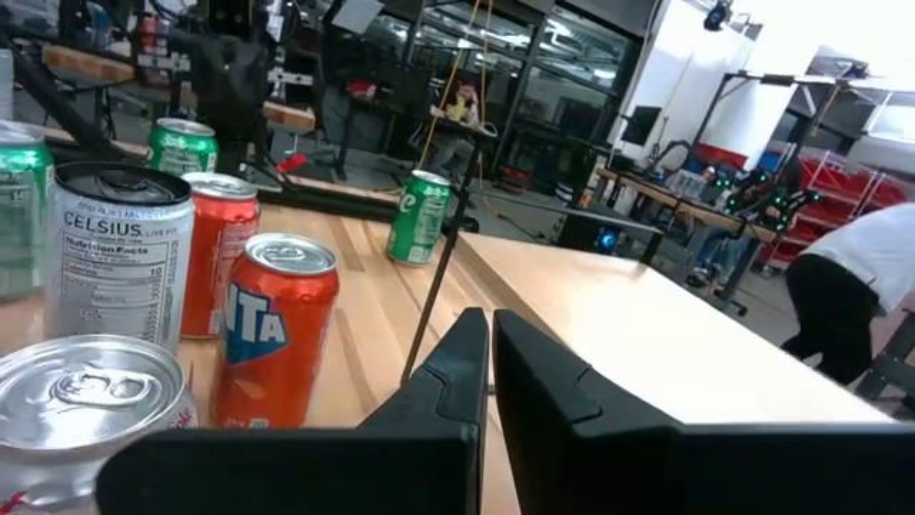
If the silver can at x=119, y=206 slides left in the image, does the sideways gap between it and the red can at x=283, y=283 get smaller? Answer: No.
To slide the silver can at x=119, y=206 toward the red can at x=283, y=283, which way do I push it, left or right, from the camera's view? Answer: Right.
